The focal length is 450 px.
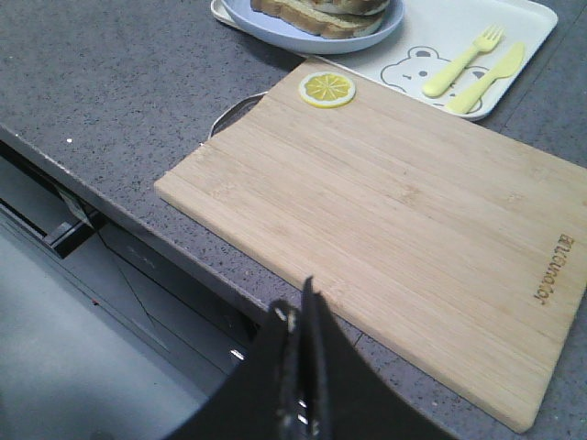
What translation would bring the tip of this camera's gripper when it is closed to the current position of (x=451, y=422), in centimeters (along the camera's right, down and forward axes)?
(9.9, 10.3, 17.1)

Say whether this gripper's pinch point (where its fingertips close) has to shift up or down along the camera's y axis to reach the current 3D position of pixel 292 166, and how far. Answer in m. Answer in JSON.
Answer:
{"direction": "up", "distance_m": 0.070}

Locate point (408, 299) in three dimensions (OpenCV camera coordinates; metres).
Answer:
(0.084, 0.064, 0.322)

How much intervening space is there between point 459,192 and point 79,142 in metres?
0.360

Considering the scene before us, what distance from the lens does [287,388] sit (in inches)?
2.95

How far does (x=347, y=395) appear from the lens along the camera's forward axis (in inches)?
2.81

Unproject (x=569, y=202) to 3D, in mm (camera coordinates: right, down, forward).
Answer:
(229, -6, 374)

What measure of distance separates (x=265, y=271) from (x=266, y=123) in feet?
0.514

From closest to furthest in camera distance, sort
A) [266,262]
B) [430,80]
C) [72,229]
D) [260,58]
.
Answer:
[266,262]
[430,80]
[260,58]
[72,229]

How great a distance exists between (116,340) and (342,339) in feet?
3.953

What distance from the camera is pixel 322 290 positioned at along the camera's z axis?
328 mm

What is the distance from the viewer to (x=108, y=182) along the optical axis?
1.362 feet

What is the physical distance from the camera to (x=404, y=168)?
400mm

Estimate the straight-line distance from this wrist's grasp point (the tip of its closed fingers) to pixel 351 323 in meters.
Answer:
0.218

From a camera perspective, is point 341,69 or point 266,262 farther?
point 341,69

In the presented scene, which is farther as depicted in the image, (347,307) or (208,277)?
(208,277)

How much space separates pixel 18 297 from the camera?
1241 mm

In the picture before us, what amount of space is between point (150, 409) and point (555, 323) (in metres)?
0.982

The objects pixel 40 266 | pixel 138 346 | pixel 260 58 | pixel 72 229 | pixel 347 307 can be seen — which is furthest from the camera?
pixel 40 266

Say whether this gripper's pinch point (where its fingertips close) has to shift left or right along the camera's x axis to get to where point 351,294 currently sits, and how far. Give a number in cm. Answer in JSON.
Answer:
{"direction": "right", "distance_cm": 4.1}

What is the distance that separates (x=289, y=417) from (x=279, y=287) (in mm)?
280

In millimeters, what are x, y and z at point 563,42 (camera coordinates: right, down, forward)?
(328, -200, 546)

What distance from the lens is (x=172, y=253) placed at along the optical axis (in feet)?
1.264

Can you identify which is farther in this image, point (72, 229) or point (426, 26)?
point (72, 229)

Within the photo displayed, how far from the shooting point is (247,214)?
37.0cm

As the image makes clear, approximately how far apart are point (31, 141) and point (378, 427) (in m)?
0.480

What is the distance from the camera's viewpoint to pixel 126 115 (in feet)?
1.546
